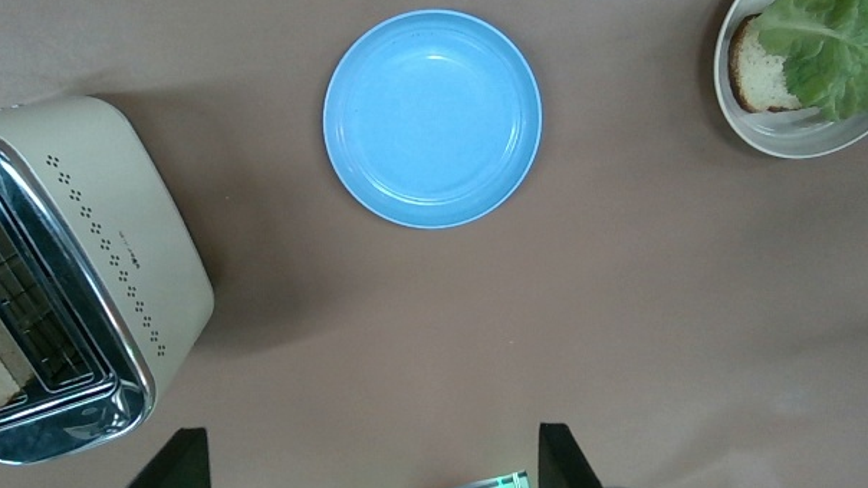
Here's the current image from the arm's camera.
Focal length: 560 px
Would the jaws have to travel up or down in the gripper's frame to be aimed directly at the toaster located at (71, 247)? Move the gripper up.
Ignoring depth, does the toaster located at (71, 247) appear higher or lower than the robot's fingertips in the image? The toaster located at (71, 247) is higher in the image.
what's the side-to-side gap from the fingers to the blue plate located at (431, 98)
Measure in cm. Just about 2.7 cm right.
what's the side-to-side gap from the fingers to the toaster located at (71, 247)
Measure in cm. Just about 21.6 cm left.
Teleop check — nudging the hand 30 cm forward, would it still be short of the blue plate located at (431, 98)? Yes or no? Yes
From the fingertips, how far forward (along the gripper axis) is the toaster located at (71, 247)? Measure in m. 0.204 m along the approach axis.
